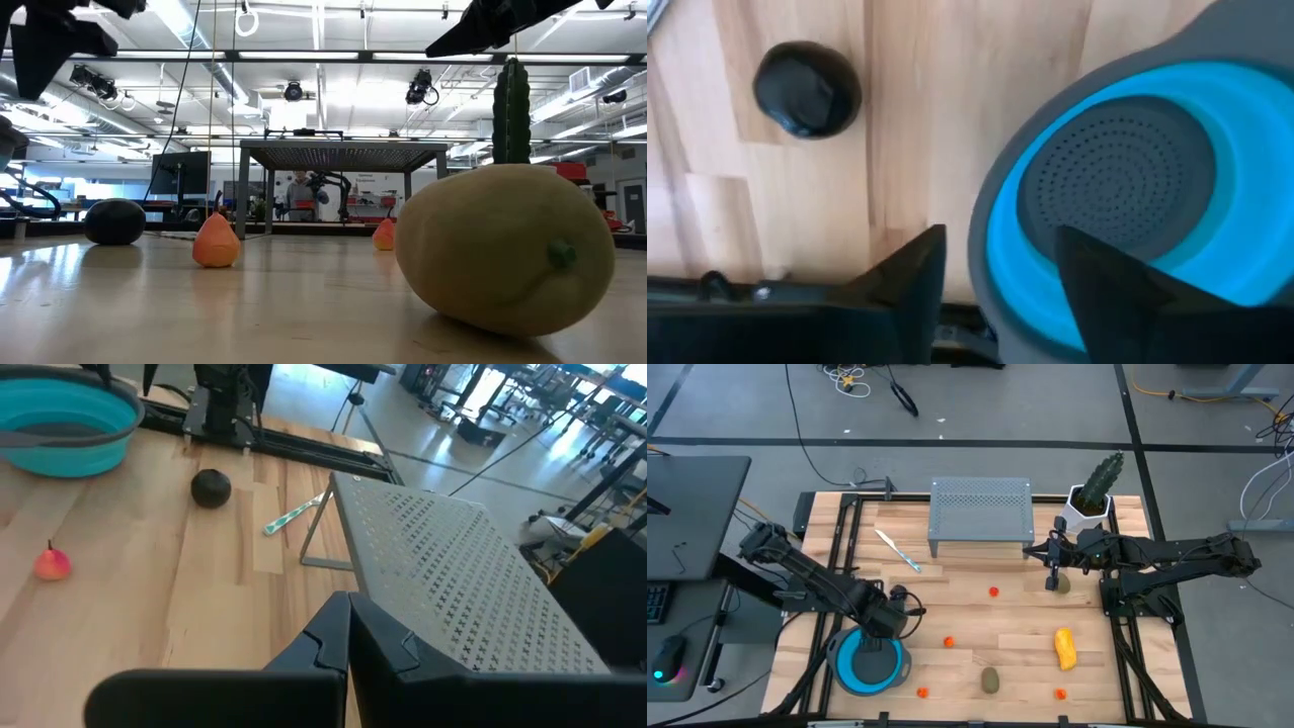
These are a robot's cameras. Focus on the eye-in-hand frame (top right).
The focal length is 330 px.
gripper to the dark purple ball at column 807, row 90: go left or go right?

left

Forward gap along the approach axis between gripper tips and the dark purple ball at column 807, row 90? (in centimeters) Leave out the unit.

8.5

